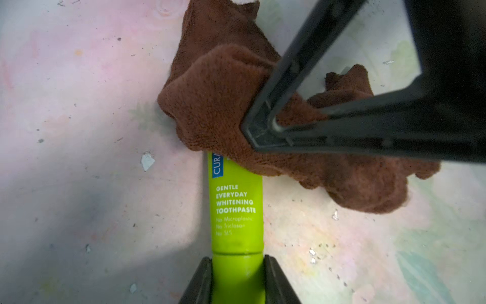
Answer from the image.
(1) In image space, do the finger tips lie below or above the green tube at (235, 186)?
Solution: below
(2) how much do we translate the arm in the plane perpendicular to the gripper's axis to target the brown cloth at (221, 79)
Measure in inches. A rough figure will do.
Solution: left: 0, then up: 3
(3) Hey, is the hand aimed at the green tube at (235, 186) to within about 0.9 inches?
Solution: no
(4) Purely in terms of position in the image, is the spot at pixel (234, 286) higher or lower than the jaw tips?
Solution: lower
